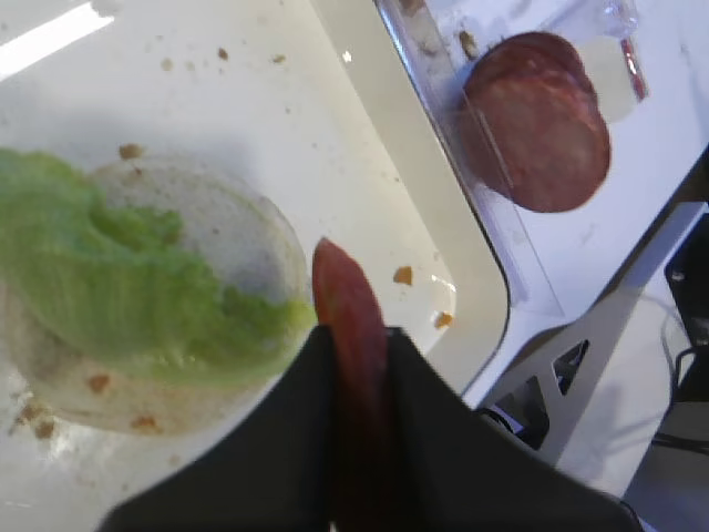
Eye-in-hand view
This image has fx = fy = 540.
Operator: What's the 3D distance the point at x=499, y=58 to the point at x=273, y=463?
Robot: Best guess: 19.7 centimeters.
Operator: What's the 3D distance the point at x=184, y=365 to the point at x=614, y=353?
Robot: Best guess: 38.9 centimeters.
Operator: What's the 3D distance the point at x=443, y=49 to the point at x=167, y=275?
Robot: Best guess: 16.8 centimeters.
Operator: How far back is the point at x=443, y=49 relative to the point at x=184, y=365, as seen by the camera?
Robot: by 8.7 centimeters
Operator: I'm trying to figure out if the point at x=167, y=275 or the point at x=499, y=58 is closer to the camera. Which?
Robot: The point at x=167, y=275 is closest.
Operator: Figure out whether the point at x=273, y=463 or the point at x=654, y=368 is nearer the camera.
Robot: That's the point at x=273, y=463.
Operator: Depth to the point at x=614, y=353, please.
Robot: Maybe 44.7 centimeters.
